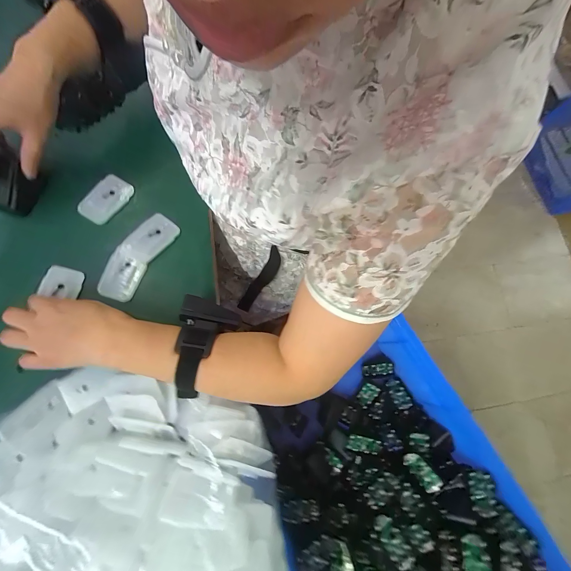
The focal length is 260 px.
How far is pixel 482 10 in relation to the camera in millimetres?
107

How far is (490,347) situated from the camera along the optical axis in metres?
1.233

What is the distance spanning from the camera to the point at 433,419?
1.750ft

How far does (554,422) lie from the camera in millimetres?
1103

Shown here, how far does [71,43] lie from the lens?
28.8 cm

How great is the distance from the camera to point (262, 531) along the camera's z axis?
0.266m

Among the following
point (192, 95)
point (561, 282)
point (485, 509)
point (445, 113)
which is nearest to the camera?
point (445, 113)

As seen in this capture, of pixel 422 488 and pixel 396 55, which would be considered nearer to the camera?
pixel 396 55

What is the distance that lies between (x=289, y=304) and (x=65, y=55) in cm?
44.7

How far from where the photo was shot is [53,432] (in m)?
0.283

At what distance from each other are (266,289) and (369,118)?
36.7 centimetres

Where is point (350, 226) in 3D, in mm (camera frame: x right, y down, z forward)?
(41, -37, 165)

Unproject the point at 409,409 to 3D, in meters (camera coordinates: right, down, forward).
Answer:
(0.257, 0.257, 0.546)

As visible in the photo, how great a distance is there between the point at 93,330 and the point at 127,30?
0.361 metres

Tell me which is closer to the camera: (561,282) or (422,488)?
(422,488)

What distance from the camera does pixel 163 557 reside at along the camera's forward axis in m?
0.231

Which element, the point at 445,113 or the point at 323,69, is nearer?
the point at 445,113

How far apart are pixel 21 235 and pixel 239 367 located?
0.341 meters

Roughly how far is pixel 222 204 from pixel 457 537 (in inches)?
23.75

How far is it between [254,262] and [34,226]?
296 mm

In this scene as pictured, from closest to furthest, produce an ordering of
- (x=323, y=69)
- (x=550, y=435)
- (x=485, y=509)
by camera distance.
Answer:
1. (x=323, y=69)
2. (x=485, y=509)
3. (x=550, y=435)

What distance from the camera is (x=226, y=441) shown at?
278mm

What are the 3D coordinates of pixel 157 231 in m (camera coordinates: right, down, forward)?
(-0.176, -0.074, 0.362)
